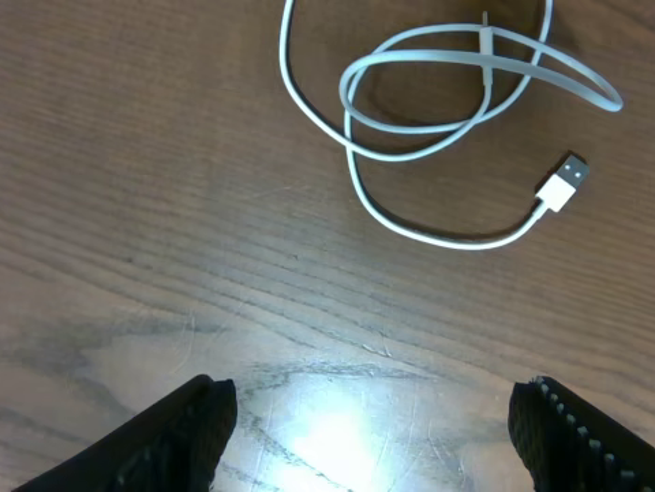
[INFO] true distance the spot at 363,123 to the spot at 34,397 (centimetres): 22
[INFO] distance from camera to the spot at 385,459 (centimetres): 23
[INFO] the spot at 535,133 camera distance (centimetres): 21
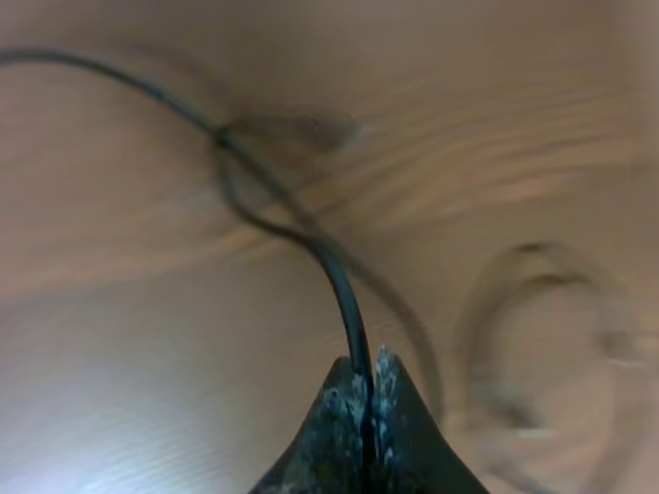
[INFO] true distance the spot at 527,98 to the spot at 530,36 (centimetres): 7
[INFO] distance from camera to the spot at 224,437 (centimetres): 30
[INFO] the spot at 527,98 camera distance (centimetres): 43
